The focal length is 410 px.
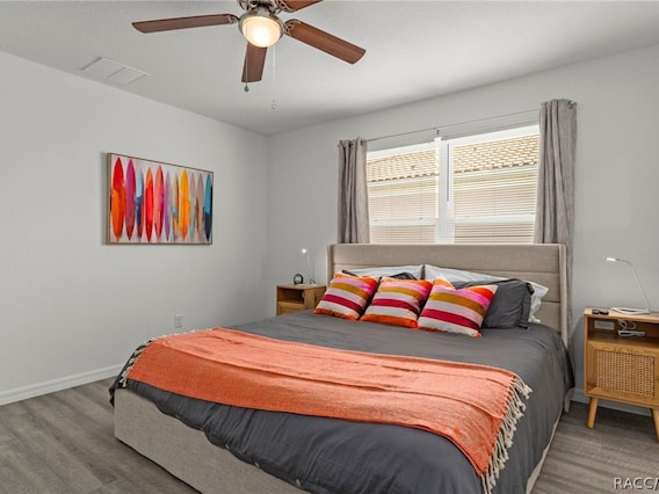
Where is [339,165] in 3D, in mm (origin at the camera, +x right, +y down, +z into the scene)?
(109, -900, 4452)

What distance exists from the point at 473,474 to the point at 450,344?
1.17 meters

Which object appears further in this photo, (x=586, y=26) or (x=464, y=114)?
(x=464, y=114)

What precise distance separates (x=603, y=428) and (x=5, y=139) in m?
4.71

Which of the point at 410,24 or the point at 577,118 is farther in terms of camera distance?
the point at 577,118

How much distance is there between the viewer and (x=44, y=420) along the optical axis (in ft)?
9.09

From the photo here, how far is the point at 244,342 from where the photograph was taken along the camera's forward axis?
2416 mm

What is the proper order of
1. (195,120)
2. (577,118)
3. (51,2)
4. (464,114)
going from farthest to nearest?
(195,120), (464,114), (577,118), (51,2)

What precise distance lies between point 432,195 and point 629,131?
5.23 feet

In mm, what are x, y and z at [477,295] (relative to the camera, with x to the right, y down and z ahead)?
(1025, 333, 2793)

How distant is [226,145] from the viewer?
4768 millimetres

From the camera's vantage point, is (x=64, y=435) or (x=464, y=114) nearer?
(x=64, y=435)

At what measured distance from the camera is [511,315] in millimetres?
2781

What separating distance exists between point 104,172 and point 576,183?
3.98 meters

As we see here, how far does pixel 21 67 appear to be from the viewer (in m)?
3.15

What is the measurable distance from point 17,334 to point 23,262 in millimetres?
556

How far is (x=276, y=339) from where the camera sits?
2.54 m

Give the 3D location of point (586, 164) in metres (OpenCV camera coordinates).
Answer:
(1.98, -0.64, 3.09)

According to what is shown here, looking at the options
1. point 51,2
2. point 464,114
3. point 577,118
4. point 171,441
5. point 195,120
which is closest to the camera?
point 171,441

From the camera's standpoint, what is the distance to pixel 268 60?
123 inches

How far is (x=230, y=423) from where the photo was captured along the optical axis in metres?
1.74

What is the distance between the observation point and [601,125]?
3.03m

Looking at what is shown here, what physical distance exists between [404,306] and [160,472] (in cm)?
183
